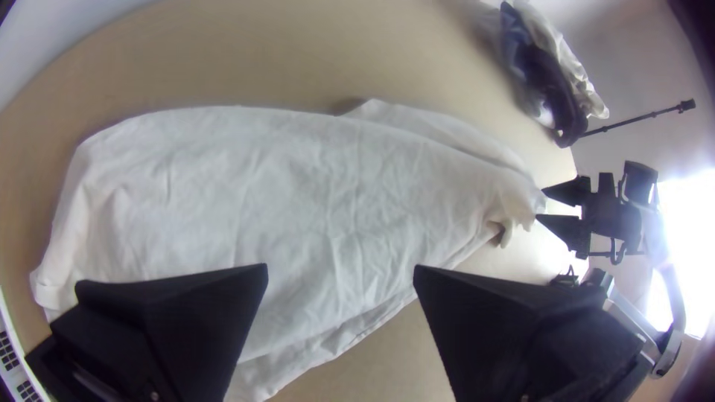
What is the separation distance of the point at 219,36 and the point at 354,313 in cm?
33.5

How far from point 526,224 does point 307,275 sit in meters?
0.336

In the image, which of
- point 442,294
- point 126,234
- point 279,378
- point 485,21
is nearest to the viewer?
point 442,294

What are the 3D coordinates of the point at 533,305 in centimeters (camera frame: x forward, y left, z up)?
(4.5, -4.6, -2.4)

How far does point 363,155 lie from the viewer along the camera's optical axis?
0.788 ft

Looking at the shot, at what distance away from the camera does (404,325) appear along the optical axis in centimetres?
26.6

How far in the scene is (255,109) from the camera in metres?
0.223

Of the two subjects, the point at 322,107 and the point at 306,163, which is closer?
the point at 306,163

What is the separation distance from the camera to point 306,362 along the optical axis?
22.0 centimetres

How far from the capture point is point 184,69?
22.2 centimetres

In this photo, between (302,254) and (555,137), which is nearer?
(302,254)

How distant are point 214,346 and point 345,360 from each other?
221 mm

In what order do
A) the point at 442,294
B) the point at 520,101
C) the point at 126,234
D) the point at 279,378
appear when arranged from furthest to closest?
the point at 520,101
the point at 279,378
the point at 126,234
the point at 442,294

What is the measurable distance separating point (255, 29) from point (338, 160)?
20.4 centimetres

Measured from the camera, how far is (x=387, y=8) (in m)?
0.312

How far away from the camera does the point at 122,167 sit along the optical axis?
0.155 m

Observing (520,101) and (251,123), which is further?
(520,101)

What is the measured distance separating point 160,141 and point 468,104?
0.395 metres

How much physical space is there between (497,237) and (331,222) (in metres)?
0.257

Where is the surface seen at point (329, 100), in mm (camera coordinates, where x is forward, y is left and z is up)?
(267, 11, 117)

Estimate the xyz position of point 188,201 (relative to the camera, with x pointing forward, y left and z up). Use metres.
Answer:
(0.178, 0.118, 0.004)

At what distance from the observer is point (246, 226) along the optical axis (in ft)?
0.651

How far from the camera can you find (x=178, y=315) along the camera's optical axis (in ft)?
0.165
